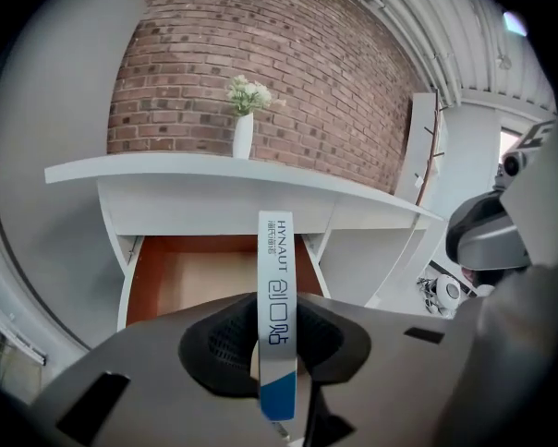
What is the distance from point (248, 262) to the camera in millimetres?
301

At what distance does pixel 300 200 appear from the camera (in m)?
0.186

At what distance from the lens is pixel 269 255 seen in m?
0.097

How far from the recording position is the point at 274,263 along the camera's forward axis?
3.75 inches

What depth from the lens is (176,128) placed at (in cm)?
44.8

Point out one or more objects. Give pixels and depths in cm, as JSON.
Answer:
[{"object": "drawer", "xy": [201, 274], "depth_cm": 25.0}]

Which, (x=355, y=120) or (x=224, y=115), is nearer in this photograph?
(x=224, y=115)

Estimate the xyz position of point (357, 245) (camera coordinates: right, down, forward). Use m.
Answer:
(0.430, 0.117, 0.702)

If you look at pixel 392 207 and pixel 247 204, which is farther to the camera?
pixel 392 207

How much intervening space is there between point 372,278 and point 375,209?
1.698ft

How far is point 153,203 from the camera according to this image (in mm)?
118

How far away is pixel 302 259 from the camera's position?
0.860ft

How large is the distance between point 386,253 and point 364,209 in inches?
18.70

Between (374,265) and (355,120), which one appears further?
(355,120)

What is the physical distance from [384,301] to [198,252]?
1.065 meters

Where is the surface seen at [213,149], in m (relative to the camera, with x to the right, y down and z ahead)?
(-0.293, -0.339, 0.555)

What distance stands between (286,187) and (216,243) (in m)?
0.196

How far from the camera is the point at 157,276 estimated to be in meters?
0.200
